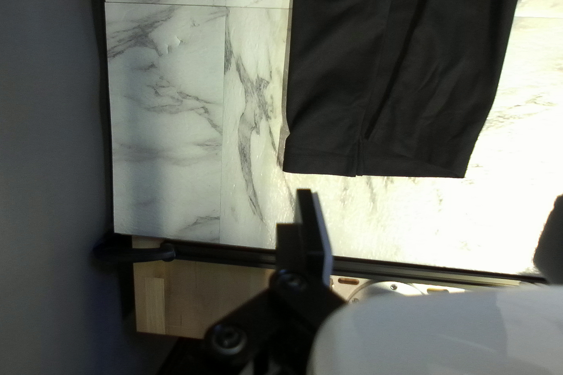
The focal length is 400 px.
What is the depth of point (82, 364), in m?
0.553
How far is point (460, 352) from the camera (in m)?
0.066
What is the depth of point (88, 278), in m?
0.549
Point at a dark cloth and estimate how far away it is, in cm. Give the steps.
Location: (396, 60)
Endpoints: (287, 85), (495, 89)
Apparent span = sqrt((495 - 287)**2 + (89 - 85)**2) = 208 px
Real span ~ 24.2 cm
Distance = focal length * real span / apparent span = 400 * 24.2 / 208 = 46.5 cm
